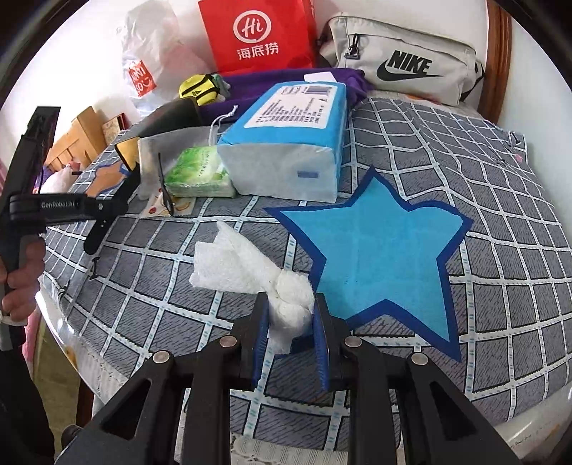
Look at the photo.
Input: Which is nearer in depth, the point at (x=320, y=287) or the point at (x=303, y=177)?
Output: That would be the point at (x=320, y=287).
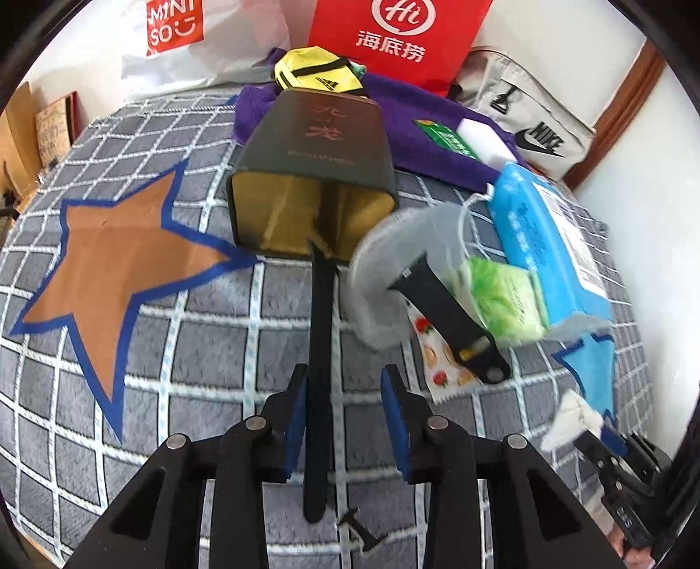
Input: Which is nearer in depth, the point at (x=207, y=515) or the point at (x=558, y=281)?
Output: That would be the point at (x=207, y=515).
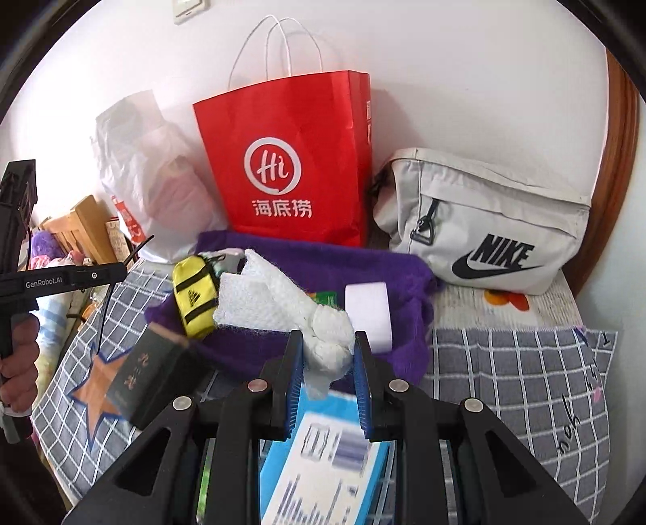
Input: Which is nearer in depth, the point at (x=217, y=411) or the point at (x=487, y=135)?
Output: That would be the point at (x=217, y=411).
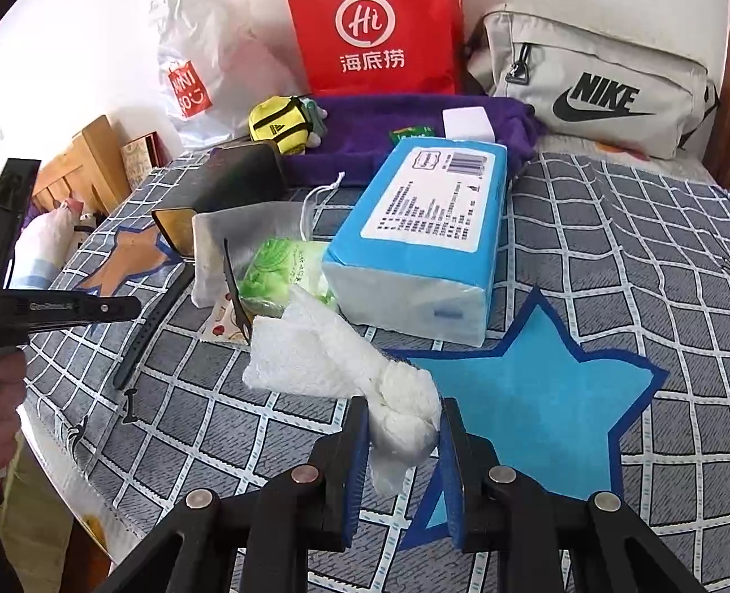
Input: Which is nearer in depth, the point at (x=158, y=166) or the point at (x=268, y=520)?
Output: That would be the point at (x=268, y=520).
